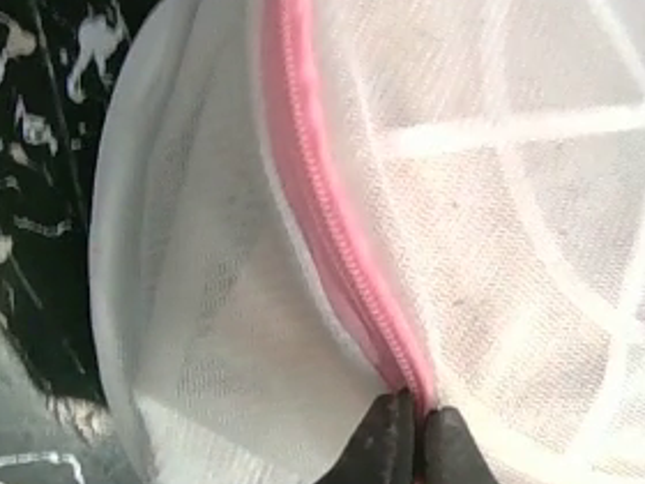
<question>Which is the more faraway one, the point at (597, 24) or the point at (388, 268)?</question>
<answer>point at (597, 24)</answer>
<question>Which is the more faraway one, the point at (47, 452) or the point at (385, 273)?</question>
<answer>point at (47, 452)</answer>
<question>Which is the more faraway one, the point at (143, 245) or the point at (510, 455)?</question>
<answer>point at (143, 245)</answer>
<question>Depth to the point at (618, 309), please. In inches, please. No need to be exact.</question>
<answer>6</answer>
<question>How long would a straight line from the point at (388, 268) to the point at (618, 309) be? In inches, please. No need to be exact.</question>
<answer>2</answer>
